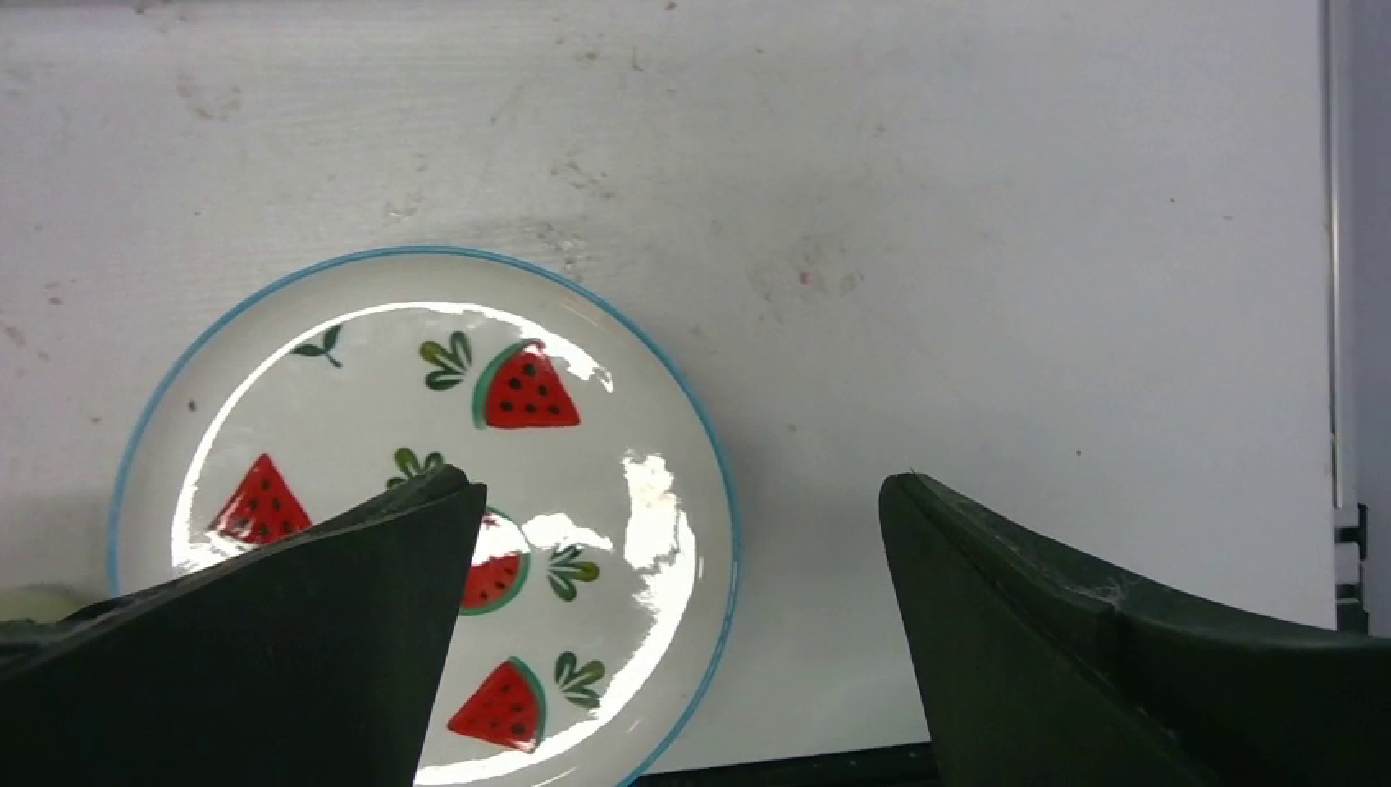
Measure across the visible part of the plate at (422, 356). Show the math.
Physical span ≈ 20.4 cm
Opposite edges: (193, 343), (713, 669)
Span in the image = √((713 - 193)² + (669 - 343)²) = 614 px
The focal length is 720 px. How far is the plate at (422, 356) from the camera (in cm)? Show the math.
Distance = focal length · physical span / span in the image = 720 · 20.4 / 614 = 23.9 cm
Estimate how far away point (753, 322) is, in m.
0.314
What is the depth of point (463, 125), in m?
0.299
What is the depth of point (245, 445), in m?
0.240
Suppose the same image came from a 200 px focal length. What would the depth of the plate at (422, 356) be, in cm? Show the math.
Distance = focal length · physical span / span in the image = 200 · 20.4 / 614 = 6.6 cm
